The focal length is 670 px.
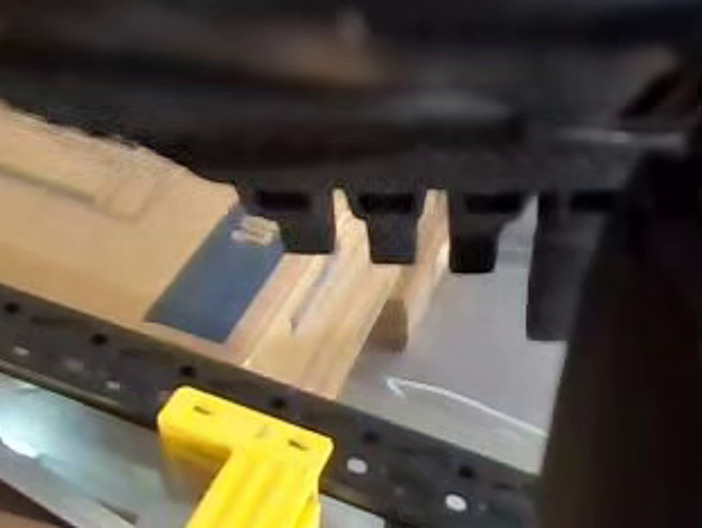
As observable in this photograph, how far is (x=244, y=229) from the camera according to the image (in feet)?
2.120

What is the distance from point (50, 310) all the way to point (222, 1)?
420 millimetres

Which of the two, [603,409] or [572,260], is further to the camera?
[572,260]

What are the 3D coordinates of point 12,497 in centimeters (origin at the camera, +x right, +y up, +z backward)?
(-25.8, -18.2, -54.4)

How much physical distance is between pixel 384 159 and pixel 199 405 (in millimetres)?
344

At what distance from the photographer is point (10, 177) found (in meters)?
0.678

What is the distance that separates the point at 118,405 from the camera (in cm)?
38.7

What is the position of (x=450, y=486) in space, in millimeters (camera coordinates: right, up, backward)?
(54, -124, -358)

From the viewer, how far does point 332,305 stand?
2.361 ft

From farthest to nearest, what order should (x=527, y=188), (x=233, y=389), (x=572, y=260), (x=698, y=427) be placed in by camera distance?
1. (x=233, y=389)
2. (x=572, y=260)
3. (x=527, y=188)
4. (x=698, y=427)

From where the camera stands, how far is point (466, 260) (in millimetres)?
124

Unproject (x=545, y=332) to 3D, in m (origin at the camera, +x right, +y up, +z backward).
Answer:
(0.034, -0.013, -0.116)

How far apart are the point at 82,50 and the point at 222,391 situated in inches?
14.04

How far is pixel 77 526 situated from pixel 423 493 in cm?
34.0

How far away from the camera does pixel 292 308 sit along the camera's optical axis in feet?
1.980

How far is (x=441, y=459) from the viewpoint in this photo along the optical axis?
1.209 feet

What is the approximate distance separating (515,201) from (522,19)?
0.050m

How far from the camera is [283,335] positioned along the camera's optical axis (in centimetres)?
59.3

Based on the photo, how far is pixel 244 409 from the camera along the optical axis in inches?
15.18

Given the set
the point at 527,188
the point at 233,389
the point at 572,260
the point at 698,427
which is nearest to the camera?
the point at 698,427

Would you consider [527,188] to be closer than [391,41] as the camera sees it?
No

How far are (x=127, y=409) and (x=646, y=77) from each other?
378 millimetres
